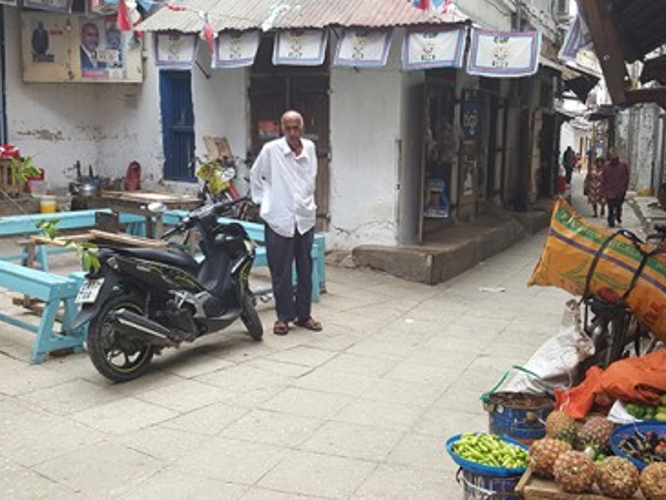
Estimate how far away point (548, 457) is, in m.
3.21
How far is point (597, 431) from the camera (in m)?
3.54
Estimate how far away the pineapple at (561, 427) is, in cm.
355.3
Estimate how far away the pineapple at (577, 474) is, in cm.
306.8
